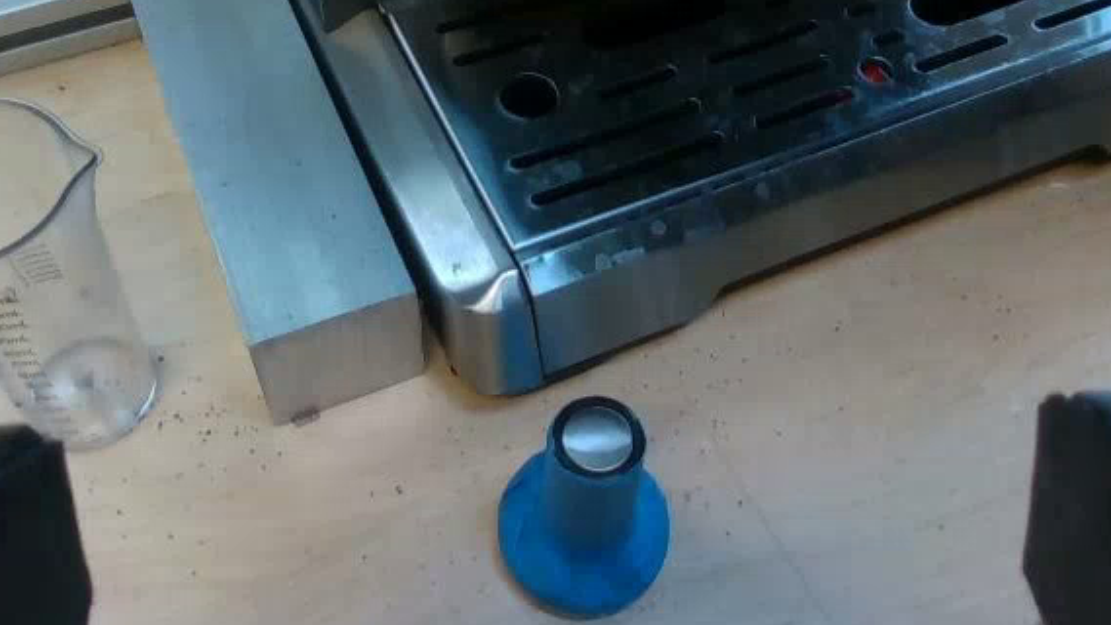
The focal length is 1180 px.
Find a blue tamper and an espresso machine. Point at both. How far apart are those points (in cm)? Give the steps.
Blue tamper: at (582, 516), depth ≈ 31.0 cm
Espresso machine: at (469, 266), depth ≈ 34.4 cm
Difference in the image plane ≈ 7.2 cm
Depth difference = 34.4 - 31.0 = 3.4 cm
Straight-line distance = √(difference in the image plane² + depth difference²) = √(7.2² + 3.4²) = 8.0 cm
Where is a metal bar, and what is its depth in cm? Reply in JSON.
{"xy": [254, 129], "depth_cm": 37.5}
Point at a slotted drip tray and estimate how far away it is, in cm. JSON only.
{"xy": [762, 71], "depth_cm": 39.1}
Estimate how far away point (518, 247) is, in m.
0.346
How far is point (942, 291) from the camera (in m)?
0.411
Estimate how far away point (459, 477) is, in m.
0.366
